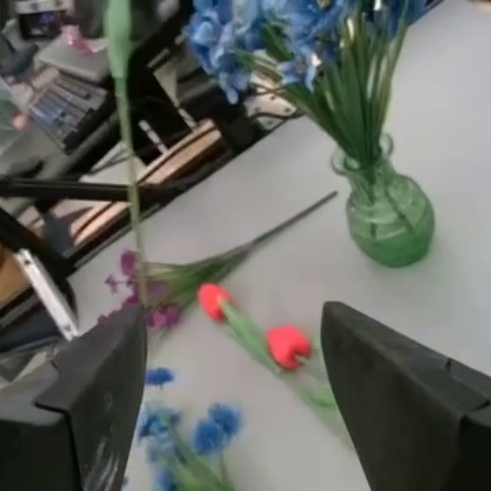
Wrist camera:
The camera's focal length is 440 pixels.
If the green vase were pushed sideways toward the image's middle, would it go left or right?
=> left
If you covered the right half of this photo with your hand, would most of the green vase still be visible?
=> no
